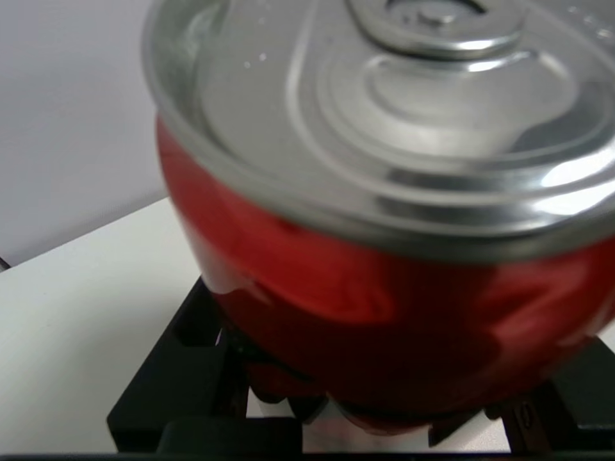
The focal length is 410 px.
Input: Order pixel x=20, y=295 and pixel x=58, y=81 by distance to the camera: which is closest? Answer in a sentence.
Output: Pixel x=58, y=81 is nearer.
Input: Please estimate how far pixel x=150, y=297 lies from pixel x=58, y=57. Tell me briefly.
Output: Straight line: 4.2 inches.
Input: What is the distance between the camera and pixel x=147, y=159? Answer in a sentence.
Output: That's 8.4 inches.
Input: Pixel x=11, y=402 — depth? Tell me briefly.
Output: Roughly 6.7 inches.
Input: Please report the distance between the lens and pixel x=87, y=296. Tell me briefly.
Output: Looks like 7.9 inches.
